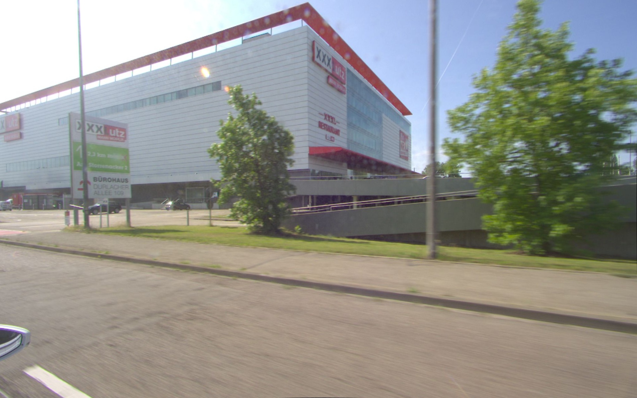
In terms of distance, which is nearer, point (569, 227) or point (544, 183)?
point (569, 227)

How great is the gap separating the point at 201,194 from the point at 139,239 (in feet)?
172

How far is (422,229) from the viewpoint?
14.5 m

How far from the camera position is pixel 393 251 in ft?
27.6

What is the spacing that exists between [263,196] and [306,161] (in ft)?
118

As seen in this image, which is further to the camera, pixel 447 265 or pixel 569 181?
pixel 569 181

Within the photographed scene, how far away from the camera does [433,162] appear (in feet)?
24.5

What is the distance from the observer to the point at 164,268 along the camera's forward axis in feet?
24.9

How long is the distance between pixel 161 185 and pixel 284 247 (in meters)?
66.9

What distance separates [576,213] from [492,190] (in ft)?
7.61

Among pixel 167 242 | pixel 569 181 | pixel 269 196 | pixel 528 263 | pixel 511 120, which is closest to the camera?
pixel 528 263

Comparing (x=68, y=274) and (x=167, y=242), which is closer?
(x=68, y=274)

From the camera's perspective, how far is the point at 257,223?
627 inches

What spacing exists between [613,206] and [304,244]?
9.85 metres

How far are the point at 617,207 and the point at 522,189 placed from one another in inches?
141

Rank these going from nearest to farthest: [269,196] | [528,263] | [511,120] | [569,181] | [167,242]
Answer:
1. [528,263]
2. [511,120]
3. [569,181]
4. [167,242]
5. [269,196]

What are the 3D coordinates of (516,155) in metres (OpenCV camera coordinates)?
(6.69, -1.62, 11.04)

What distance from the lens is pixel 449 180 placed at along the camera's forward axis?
24177 mm

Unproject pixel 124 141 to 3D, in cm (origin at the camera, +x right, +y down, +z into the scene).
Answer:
(-1131, -355, 1898)

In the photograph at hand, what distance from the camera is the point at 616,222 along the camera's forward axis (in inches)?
407

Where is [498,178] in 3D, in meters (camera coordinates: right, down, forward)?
(6.02, -0.84, 10.95)

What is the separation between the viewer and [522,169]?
33.8 ft

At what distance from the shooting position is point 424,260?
24.3 ft
